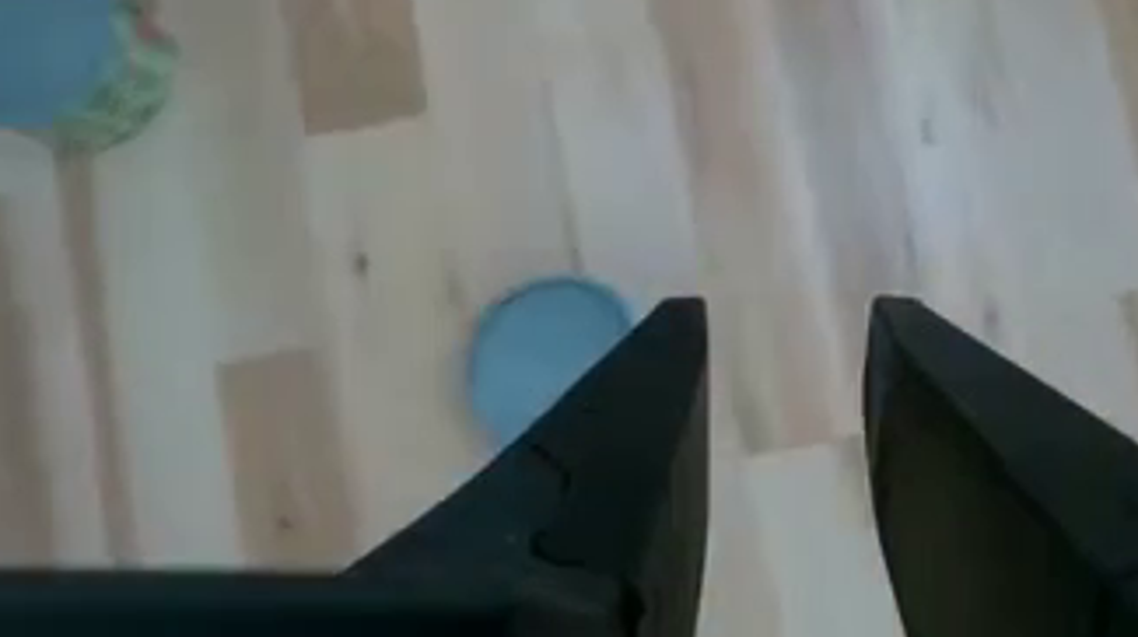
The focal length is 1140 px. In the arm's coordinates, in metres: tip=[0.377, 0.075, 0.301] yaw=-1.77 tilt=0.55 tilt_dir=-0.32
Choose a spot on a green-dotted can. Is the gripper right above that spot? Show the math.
Green-dotted can: pixel (43, 50)
Where the gripper would land: (662, 368)
Gap right in the picture: about -0.197 m
Gap up in the picture: about 0.097 m
Picture right, in the arm's axes = (cos(yaw), sin(yaw)) = (cos(-1.77), sin(-1.77)) = (-0.198, -0.980)
Picture up, in the arm's axes = (-sin(yaw), cos(yaw)) = (0.980, -0.198)
Move = gap right * picture right + gap up * picture up = -0.197 * (-0.198, -0.980) + 0.097 * (0.980, -0.198) = (0.134, 0.174) m
Goal = tip + move = (0.377, 0.075) + (0.134, 0.174) = (0.511, 0.249) m
Distance to move = sqrt(0.134^2 + 0.174^2) = 0.220 m
Lined up (within 0.02 m)? 0.220 >= 0.02, so no
